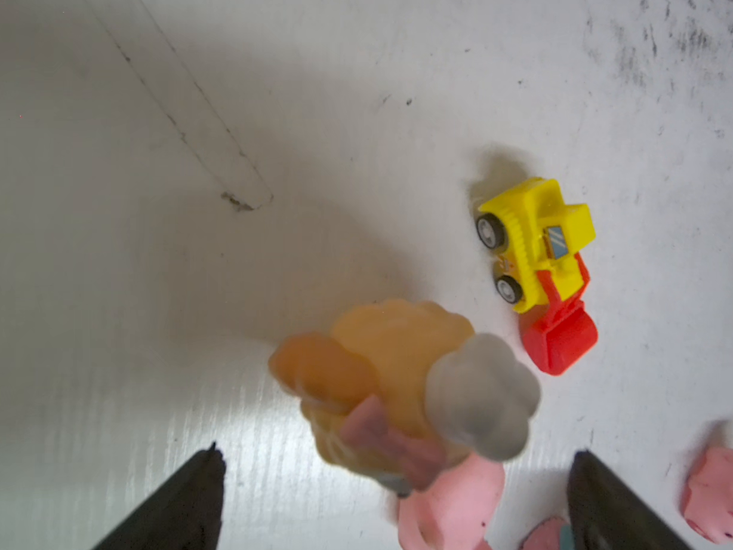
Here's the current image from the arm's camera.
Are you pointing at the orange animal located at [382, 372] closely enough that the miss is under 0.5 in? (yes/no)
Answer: No
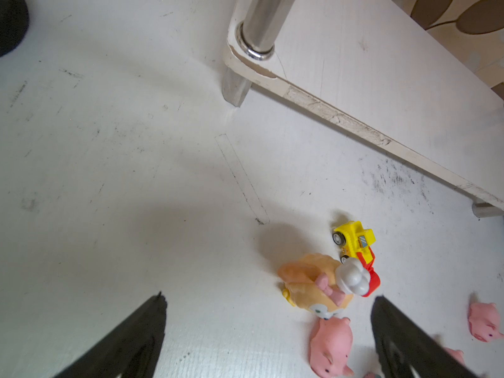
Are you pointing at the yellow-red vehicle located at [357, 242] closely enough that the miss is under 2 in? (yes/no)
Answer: No
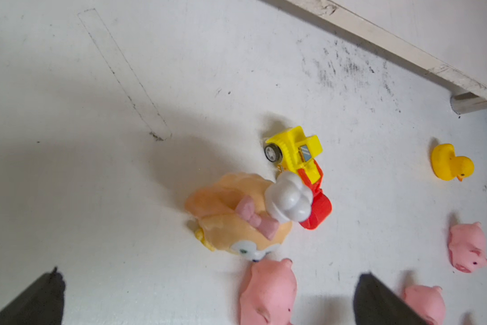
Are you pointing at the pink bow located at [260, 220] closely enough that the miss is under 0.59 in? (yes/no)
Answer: No
